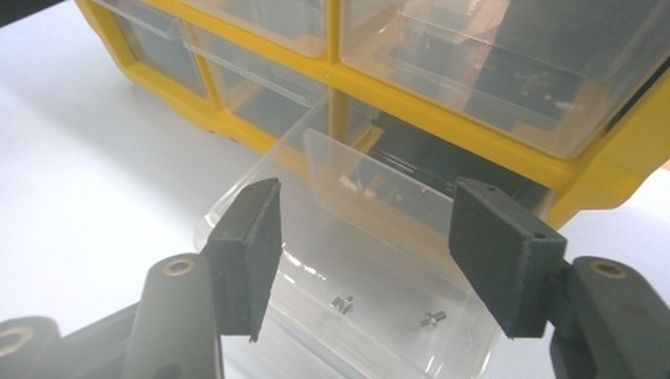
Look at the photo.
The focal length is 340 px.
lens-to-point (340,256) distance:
9.6 inches
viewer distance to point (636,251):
9.6 inches
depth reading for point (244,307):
2.9 inches
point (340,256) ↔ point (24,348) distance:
7.9 inches
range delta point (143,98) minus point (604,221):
3.2 inches
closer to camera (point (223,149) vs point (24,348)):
Point (24,348)
